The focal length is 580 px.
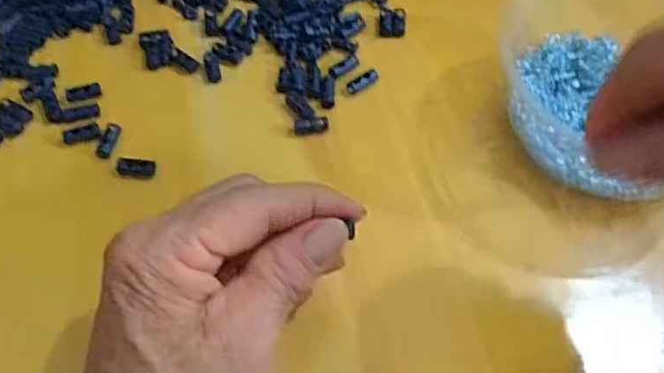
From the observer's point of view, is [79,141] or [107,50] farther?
[107,50]

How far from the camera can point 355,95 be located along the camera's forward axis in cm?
32.2

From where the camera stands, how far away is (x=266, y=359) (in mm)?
194

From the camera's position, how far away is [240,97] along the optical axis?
0.320 meters

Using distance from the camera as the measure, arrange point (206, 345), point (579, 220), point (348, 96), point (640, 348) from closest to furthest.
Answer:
point (206, 345), point (640, 348), point (579, 220), point (348, 96)

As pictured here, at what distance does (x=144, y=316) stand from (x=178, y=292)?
13 millimetres

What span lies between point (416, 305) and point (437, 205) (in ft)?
0.177

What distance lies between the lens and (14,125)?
299 millimetres

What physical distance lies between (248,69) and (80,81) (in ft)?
0.300

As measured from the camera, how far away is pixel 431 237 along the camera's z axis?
281 mm

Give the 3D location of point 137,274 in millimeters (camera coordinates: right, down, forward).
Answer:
(-62, 28, 185)

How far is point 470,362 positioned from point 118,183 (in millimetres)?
185

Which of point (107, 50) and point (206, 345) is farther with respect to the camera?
point (107, 50)

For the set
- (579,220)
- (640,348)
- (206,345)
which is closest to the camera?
(206,345)

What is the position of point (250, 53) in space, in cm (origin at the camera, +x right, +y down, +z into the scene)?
(-4.7, -7.6, 33.4)

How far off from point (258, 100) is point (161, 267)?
15.3 cm

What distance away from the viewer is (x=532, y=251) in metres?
0.280

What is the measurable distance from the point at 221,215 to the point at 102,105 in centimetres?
15.2

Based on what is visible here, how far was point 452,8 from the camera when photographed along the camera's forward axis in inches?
14.31

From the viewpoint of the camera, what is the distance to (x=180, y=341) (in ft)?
0.602

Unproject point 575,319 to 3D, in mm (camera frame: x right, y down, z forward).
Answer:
(110, 60, 263)

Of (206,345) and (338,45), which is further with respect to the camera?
(338,45)

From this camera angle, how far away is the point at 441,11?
1.184 feet
